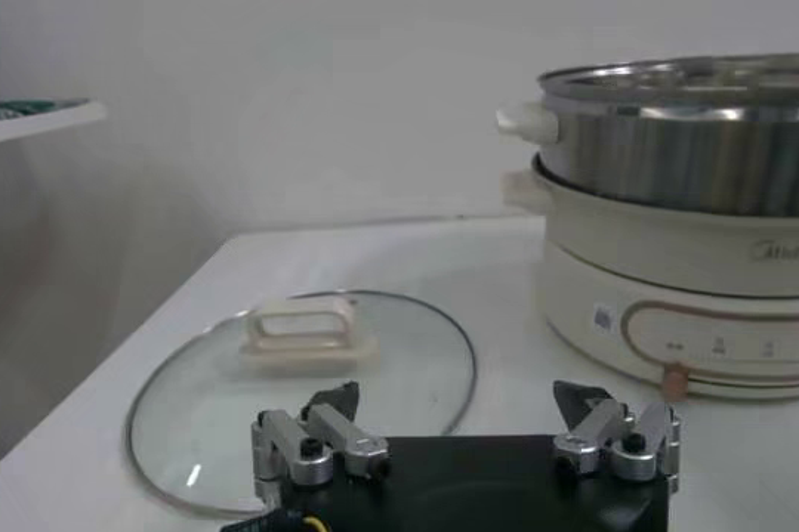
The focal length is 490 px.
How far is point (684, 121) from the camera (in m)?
0.28
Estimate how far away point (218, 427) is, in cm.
36.5
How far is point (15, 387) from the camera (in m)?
0.90
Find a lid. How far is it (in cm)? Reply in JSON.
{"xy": [231, 376], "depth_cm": 42.4}
